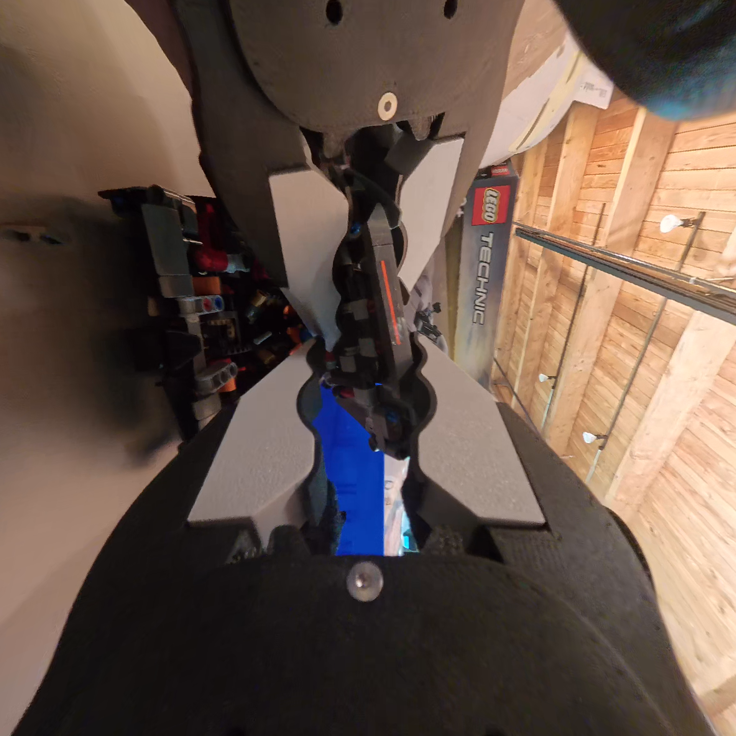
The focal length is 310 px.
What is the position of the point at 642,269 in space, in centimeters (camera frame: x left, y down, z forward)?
(-217.0, -78.1, 244.3)

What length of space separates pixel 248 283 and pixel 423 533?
0.148 meters

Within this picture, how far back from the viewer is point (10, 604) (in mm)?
92

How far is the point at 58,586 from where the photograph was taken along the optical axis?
0.345ft

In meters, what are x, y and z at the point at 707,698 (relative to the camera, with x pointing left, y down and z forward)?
(-2.515, 2.450, 2.288)

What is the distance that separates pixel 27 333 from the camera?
0.324 feet

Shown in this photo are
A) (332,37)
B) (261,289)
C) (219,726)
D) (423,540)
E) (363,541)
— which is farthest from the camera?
(363,541)

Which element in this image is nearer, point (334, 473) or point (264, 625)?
point (264, 625)

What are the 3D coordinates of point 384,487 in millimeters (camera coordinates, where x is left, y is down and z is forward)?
(-16, 111, 288)

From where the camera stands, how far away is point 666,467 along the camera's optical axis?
271.2 cm

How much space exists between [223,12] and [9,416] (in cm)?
12.1

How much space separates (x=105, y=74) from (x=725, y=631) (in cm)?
398.3

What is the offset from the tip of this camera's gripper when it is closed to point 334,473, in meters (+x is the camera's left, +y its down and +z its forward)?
(0.031, 0.111, 0.131)

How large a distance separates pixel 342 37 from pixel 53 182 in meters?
0.111

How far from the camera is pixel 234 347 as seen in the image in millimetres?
161

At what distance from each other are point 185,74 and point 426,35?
6.5 cm

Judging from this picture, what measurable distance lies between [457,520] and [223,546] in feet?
0.154

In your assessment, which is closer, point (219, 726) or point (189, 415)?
point (219, 726)

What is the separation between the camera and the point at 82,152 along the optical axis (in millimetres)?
118

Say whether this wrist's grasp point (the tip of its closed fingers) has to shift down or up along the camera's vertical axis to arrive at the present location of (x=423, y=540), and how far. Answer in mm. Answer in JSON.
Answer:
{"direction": "down", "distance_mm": 78}

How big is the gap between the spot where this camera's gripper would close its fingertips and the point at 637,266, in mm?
3159

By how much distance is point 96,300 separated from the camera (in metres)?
0.122

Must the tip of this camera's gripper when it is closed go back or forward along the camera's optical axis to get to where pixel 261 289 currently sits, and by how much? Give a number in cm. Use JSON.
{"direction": "forward", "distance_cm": 2.4}

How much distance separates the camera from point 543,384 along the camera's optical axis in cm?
497.3

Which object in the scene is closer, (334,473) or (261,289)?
(261,289)

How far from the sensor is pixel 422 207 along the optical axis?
119mm

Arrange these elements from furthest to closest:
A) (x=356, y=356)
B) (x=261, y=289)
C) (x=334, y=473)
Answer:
(x=334, y=473)
(x=261, y=289)
(x=356, y=356)
